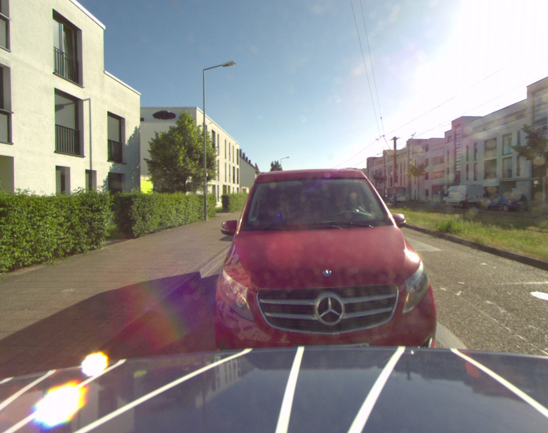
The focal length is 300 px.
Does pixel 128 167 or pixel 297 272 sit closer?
pixel 297 272

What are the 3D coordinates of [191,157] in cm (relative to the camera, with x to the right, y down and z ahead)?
(-457, -339, 1730)

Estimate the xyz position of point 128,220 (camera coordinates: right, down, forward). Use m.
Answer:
(-4.50, 0.09, 9.92)

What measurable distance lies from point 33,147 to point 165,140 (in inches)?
286

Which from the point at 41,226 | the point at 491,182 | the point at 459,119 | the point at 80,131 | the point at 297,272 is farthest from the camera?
the point at 459,119

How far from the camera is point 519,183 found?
31128 millimetres

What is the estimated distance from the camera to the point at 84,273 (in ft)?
21.2

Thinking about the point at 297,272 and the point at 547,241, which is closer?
the point at 297,272

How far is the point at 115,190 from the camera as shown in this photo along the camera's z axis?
15.4 meters

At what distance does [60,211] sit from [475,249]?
990 centimetres

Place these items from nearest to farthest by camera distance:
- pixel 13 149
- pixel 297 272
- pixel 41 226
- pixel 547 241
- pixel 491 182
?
1. pixel 297 272
2. pixel 41 226
3. pixel 547 241
4. pixel 13 149
5. pixel 491 182

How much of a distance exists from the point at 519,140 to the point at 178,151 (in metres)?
36.5

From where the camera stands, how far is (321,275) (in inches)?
90.5

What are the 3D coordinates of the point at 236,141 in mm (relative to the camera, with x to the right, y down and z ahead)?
(-5065, -10786, 42433)

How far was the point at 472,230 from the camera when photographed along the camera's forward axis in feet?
29.3

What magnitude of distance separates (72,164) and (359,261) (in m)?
13.2

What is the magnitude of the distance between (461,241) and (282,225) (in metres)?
6.91

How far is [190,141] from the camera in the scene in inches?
674

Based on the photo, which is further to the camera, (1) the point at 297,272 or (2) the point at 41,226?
(2) the point at 41,226

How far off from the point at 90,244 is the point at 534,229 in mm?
16008

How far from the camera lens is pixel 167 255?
814cm

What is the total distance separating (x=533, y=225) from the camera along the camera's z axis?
40.4ft

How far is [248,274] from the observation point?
2482 millimetres
